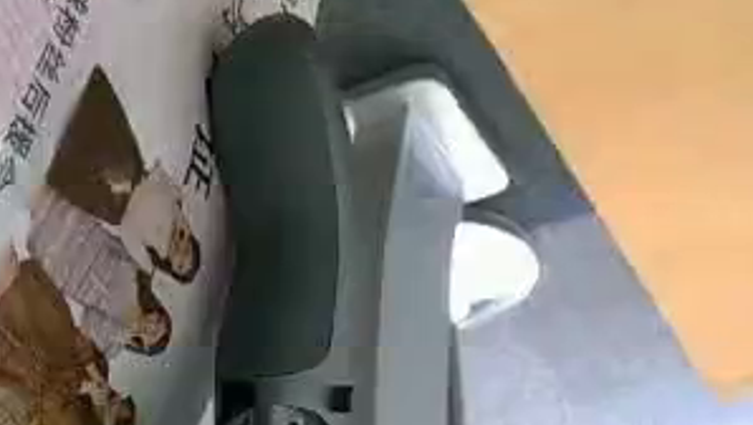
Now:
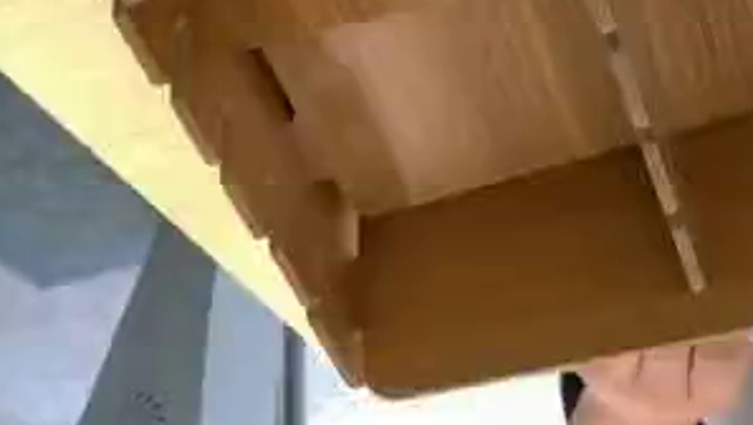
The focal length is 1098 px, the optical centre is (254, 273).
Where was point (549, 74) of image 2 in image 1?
out of view
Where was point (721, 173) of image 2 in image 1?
out of view
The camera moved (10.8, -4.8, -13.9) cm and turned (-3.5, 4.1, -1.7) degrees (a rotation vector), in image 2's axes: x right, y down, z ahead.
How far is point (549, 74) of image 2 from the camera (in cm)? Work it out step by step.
Match in image 1: out of view, so can't triangulate
Depth: about 29.7 cm
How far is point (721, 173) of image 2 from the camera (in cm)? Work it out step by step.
Match in image 1: out of view, so can't triangulate
Depth: about 29.1 cm
